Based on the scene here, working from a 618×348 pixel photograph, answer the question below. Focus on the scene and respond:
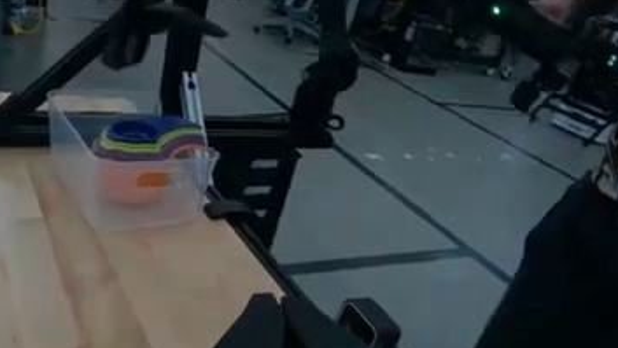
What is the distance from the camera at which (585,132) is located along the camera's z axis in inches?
207.86

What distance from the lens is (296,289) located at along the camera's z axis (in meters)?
0.553

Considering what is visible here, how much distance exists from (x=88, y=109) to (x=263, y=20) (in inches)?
199.78

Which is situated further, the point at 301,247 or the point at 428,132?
the point at 428,132

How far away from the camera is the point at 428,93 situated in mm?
5315

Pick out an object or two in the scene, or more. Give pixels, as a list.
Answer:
- clear basket [133,170]

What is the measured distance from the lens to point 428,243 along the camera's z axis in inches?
105.28

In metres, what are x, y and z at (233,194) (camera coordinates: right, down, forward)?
(-0.116, 0.033, 0.858)

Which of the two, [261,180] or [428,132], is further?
[428,132]

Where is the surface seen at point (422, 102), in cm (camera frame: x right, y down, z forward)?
(92.5, -58.3, 495.6)

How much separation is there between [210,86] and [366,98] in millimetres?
1434

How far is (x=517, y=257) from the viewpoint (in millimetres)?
2786

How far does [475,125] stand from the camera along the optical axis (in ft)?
15.583

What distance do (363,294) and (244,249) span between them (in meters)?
1.638

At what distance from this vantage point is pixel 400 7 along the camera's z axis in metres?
5.530

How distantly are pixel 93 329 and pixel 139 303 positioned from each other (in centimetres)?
5.2

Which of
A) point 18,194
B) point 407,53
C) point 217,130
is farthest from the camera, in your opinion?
point 407,53

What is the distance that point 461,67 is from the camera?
635.0 cm
